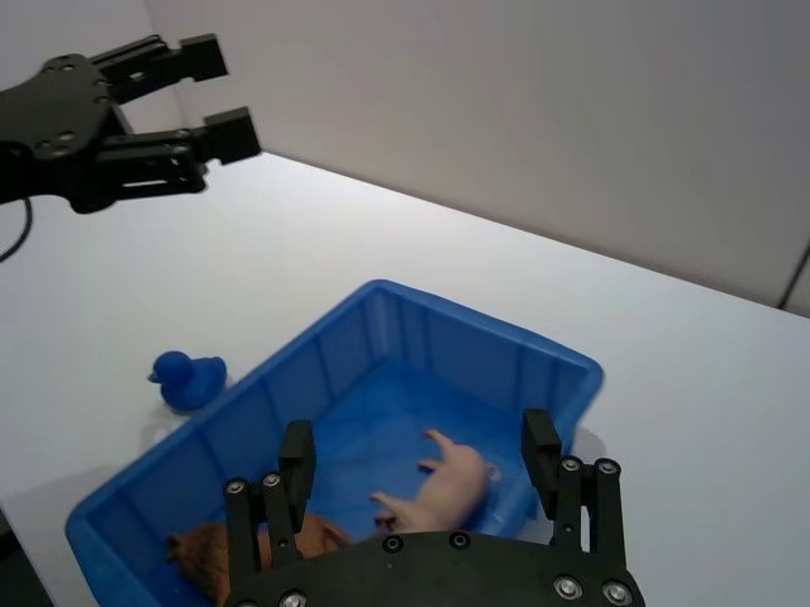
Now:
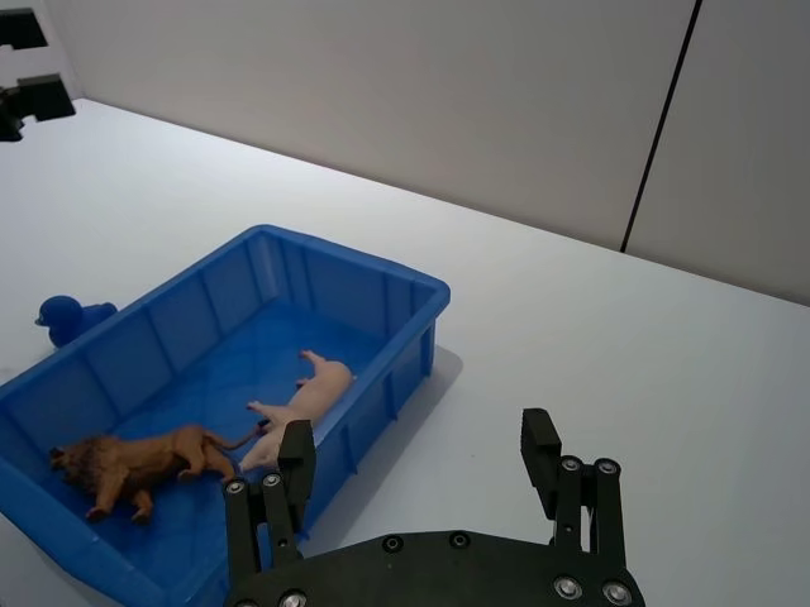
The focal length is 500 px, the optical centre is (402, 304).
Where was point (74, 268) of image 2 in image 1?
[181, 312]
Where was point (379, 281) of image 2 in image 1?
[513, 352]
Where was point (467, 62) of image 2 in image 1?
[600, 94]
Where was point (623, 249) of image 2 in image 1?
[781, 306]
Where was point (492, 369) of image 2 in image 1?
[643, 458]
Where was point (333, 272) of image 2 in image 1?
[458, 337]
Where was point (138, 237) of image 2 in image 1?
[242, 278]
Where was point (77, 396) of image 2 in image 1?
[194, 476]
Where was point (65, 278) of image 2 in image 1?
[173, 323]
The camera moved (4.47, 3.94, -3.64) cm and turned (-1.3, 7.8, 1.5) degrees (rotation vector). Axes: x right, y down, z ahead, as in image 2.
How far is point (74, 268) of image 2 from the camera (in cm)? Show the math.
Same point in image 1: (181, 312)
Lens distortion: small
Corrected for the turn = (181, 312) rotated by (1.3, -7.8, -1.5) degrees = (94, 308)
Parallax in y = 308 − 268 = 40 px
Pixels from centre = 308 − 304 = 4 px
Depth = (focal length × move down − pixels from centre × move ahead) / parallax = (500 × 3.94 − 4 × (-3.64)) / 40 = (1970 − (-14.56)) / 40 = 1984.56 / 40 = 49.6 cm
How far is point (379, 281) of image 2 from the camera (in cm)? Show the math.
Same point in image 1: (513, 352)
Lens distortion: small
Corrected for the turn = (513, 352) rotated by (1.3, -7.8, -1.5) degrees = (444, 338)
Parallax in x = 444 − 379 = 65 px
Pixels from centre = 444 − 402 = 42 px
Depth = (focal length × move right − pixels from centre × move ahead) / parallax = (500 × 4.47 − 42 × (-3.64)) / 65 = (2235 − (-152.88)) / 65 = 2387.88 / 65 = 36.7 cm
